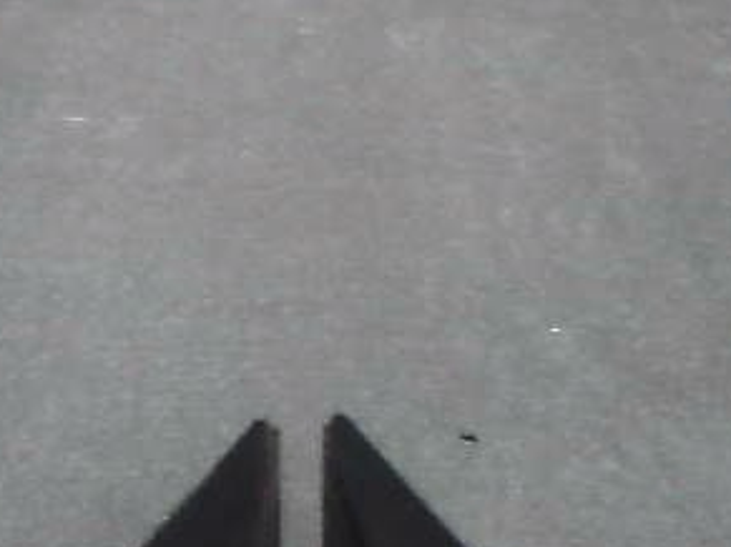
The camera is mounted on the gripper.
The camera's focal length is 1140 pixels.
Operator: Of the surface at (478, 66) and the surface at (144, 477), which has the smaller depth?
Robot: surface at (144, 477)
